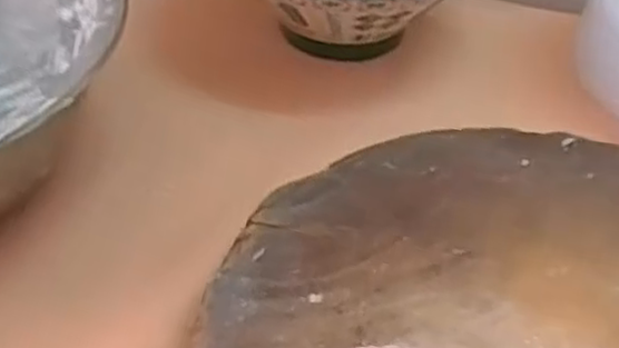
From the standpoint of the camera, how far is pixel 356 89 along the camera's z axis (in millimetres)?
624

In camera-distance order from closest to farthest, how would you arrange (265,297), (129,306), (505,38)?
(265,297), (129,306), (505,38)

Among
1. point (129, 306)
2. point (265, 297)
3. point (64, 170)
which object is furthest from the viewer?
point (64, 170)

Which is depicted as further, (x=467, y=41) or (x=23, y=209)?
(x=467, y=41)

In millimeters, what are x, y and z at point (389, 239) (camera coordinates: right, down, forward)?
(44, 36, 435)

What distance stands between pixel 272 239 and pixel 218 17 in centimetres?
23.6

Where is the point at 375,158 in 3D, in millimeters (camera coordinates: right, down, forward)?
(42, -9, 492)

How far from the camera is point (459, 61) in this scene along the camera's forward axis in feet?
2.135

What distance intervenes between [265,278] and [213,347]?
47mm

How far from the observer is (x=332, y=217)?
17.63 inches

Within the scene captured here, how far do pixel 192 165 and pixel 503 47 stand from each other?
281 millimetres

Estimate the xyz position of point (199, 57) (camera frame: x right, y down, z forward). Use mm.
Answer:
(-74, -82, 591)

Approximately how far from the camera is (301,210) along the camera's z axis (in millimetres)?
450

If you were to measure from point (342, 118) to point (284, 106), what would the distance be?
1.75 inches

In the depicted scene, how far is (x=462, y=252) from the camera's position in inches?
16.94

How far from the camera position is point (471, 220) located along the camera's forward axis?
44.8 centimetres

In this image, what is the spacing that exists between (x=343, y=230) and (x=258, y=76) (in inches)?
7.75

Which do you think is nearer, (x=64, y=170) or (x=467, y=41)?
(x=64, y=170)

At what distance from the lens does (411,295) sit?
40.9 centimetres

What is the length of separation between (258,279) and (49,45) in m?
0.283

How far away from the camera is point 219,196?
0.537m

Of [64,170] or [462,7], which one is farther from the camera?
[462,7]

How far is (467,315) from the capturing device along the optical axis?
15.66 inches
